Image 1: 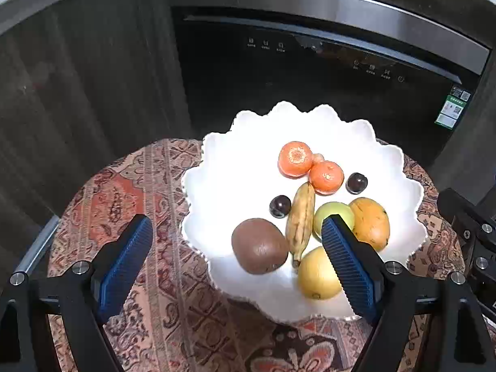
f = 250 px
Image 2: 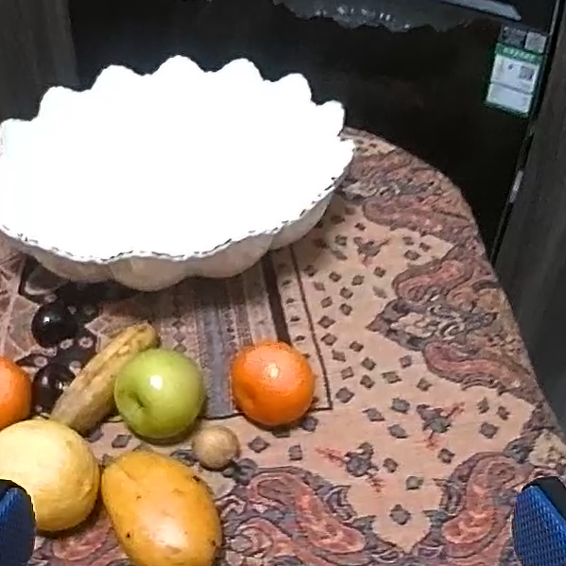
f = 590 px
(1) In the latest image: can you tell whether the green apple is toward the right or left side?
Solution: left
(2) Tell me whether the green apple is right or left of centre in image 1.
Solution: right
